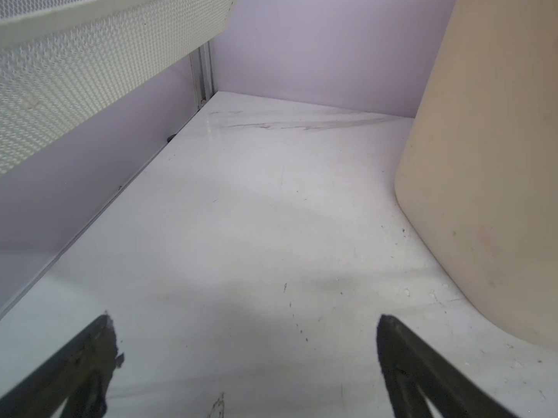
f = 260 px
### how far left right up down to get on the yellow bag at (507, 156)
right: 15 cm, up: 3 cm

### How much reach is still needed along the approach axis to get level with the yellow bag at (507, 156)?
roughly 8 cm

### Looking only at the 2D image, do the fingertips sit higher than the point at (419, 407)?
yes

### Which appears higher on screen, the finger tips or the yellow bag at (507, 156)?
the yellow bag at (507, 156)

